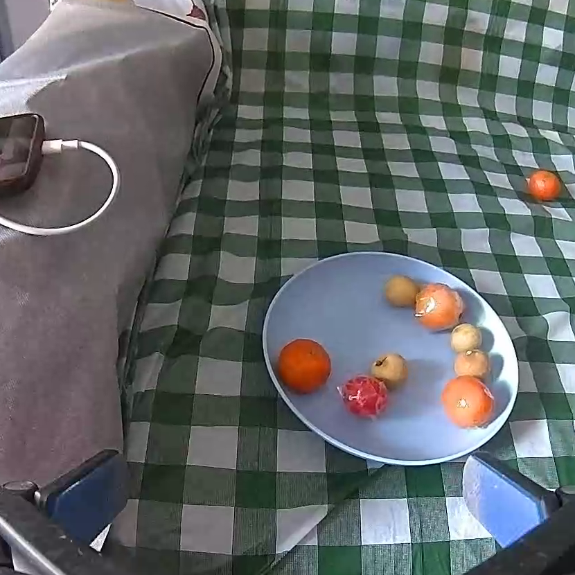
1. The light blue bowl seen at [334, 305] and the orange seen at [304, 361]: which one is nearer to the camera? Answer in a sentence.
The orange is nearer.
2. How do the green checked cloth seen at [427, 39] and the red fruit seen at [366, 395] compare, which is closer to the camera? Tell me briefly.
The red fruit, by the look of it.
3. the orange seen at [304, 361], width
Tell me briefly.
3.6cm or so.
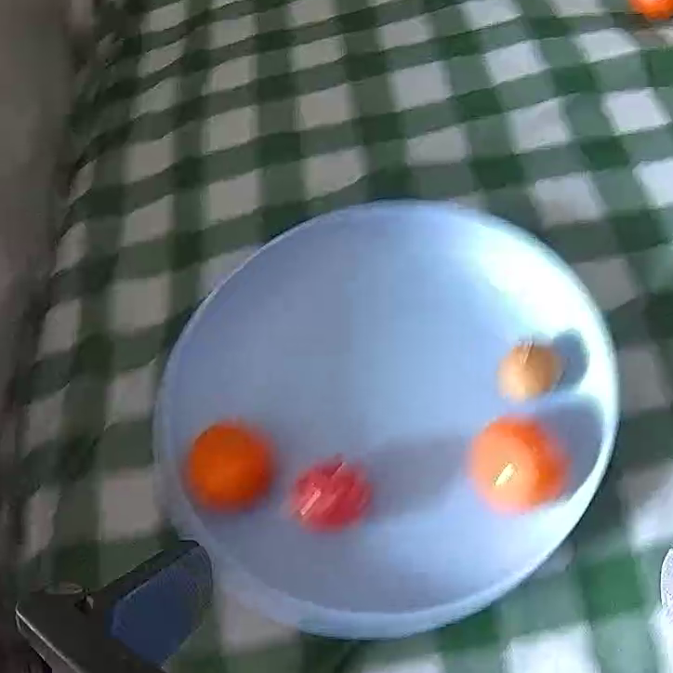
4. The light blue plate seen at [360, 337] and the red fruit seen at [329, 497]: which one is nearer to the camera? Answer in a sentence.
The red fruit is nearer.
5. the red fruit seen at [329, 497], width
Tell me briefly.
3.2cm or so.
